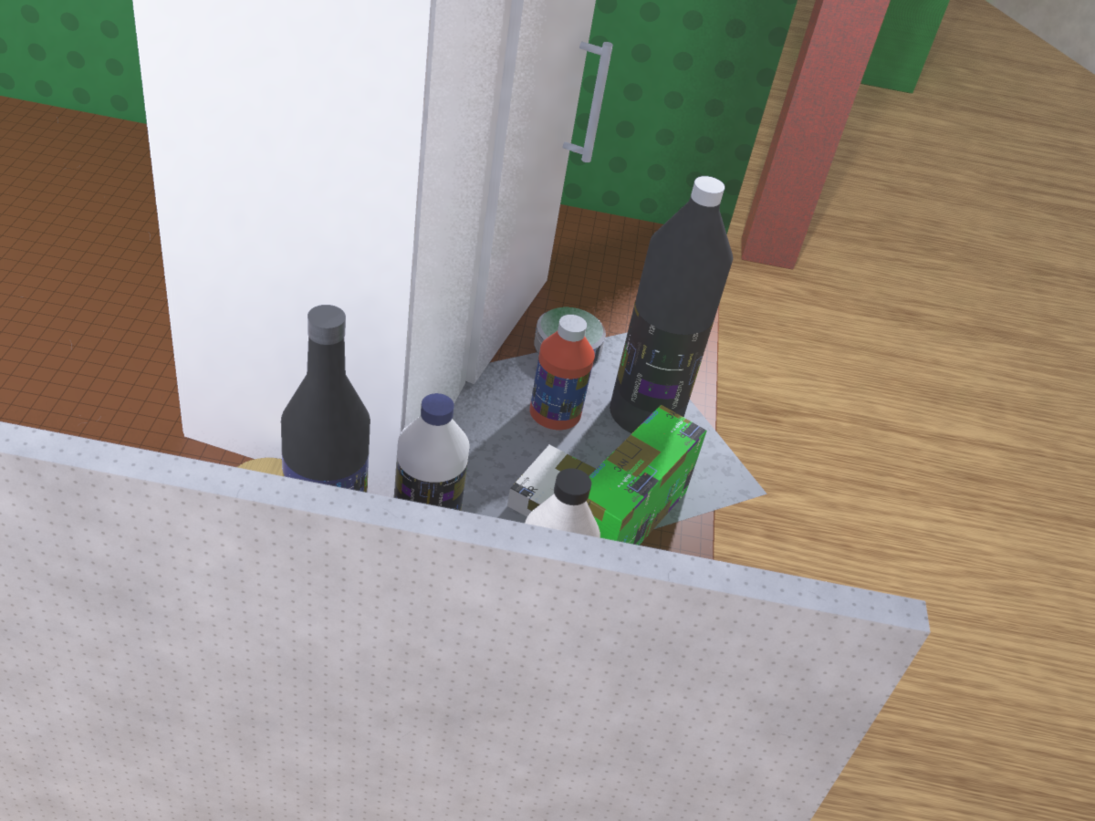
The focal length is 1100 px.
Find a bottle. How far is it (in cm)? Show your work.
Position in the image: (432, 456)
Edges: (398, 445), (468, 454)
Size in pixels = sqrt((468 - 398)^2 + (454 - 445)^2) = 71 px
True size: about 6.5 cm
Distance = focal length * true size / size in pixels = 1100 * 6.5 / 71 = 100.7 cm
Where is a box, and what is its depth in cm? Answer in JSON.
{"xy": [644, 476], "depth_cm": 108.0}
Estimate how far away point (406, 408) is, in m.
1.049
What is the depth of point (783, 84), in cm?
343.3
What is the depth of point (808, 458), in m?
2.190
